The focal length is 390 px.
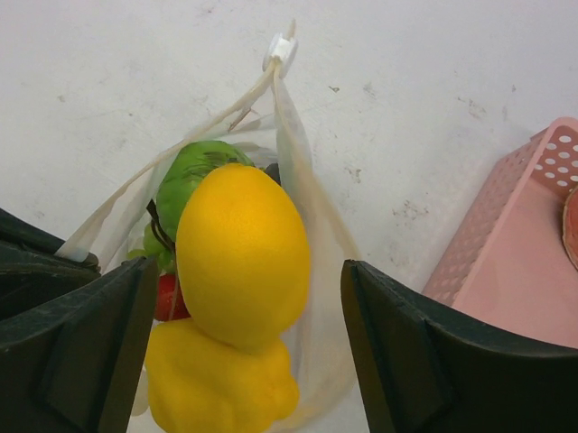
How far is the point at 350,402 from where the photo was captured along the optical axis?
14.44 inches

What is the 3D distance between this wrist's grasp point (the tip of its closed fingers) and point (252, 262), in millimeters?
11

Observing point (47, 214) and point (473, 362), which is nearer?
point (473, 362)

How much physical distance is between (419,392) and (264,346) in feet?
0.400

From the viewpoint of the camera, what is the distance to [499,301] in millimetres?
407

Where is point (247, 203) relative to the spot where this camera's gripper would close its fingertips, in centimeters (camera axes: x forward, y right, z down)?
(1.6, -0.2, -2.4)

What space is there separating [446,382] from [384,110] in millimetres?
388

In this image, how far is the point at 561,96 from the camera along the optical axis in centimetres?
46.7

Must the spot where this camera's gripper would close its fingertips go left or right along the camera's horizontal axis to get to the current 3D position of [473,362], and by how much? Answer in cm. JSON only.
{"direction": "right", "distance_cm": 4.6}

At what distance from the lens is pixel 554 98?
465 millimetres

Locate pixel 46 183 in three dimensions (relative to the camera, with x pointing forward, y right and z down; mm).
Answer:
(357, -234, -32)

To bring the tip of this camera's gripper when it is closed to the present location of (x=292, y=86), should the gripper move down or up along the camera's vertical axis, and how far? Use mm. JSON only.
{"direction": "up", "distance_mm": 156}

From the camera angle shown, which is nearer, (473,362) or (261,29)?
(473,362)

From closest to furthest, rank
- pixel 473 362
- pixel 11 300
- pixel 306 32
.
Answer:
pixel 473 362 < pixel 11 300 < pixel 306 32

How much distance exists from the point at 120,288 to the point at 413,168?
0.365 metres

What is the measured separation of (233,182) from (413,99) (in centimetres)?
33.0

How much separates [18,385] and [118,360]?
5.0cm

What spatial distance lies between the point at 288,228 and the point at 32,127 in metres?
0.332

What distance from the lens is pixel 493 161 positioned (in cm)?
43.8

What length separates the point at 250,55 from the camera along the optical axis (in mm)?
416

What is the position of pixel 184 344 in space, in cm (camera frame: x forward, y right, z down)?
(20.5, -5.6, 6.8)

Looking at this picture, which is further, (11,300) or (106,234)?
(106,234)

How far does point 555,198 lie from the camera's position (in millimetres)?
437

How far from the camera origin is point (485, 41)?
0.465 metres

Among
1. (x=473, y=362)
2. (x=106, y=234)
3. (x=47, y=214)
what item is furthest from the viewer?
(x=47, y=214)

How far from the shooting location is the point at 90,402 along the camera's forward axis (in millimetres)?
90

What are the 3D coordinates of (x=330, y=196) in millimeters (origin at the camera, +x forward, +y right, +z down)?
(401, 41, -20)
